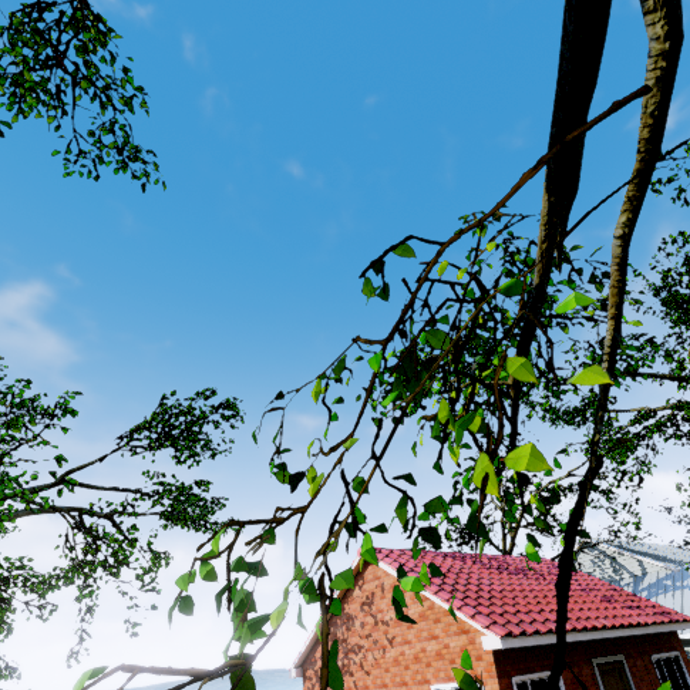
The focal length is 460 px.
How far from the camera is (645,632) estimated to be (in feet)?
45.4

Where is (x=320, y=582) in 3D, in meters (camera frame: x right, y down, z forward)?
(-0.06, 0.66, 1.27)

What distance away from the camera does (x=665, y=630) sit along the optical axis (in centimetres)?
1442

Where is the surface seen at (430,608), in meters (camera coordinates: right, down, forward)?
(2.58, 7.81, 13.36)

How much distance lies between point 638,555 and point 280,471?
33.7 metres

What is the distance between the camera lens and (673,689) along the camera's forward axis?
14101mm

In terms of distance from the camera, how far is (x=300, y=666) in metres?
18.3

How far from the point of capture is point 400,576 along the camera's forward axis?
2.16 m

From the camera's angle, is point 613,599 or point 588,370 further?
point 613,599

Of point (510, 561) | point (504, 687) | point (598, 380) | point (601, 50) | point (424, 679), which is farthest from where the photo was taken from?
point (510, 561)

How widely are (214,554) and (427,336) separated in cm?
152

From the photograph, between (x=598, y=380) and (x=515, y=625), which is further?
(x=515, y=625)

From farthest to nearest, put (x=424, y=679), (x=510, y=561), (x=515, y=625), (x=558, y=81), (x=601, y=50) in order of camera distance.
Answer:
1. (x=510, y=561)
2. (x=424, y=679)
3. (x=515, y=625)
4. (x=558, y=81)
5. (x=601, y=50)

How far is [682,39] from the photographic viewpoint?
142 cm

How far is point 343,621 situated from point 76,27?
18.1 m

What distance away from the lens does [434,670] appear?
41.4 feet

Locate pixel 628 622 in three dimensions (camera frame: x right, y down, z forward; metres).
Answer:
(8.88, 8.68, 13.57)

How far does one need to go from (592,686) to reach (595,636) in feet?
4.25

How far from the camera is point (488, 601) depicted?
1295cm

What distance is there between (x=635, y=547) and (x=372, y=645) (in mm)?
25972

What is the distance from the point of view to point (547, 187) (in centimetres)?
232

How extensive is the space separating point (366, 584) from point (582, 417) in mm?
11755

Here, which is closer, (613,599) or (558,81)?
(558,81)
